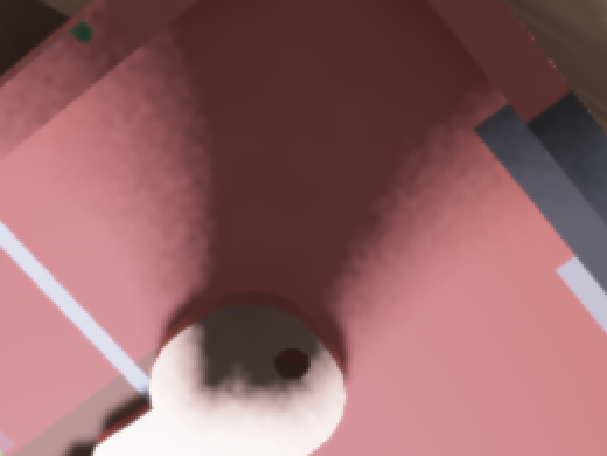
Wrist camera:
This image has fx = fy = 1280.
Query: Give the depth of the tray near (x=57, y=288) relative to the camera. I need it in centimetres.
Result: Maybe 14.6 cm.
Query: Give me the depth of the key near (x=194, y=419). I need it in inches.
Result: Looks like 5.8 in.
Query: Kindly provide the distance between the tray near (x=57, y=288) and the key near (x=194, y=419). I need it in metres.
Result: ~0.022 m
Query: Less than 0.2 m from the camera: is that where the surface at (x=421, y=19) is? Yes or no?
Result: yes
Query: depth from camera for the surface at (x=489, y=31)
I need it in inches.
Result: About 5.0 in.
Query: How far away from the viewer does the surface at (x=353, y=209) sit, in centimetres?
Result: The depth is 14.2 cm.
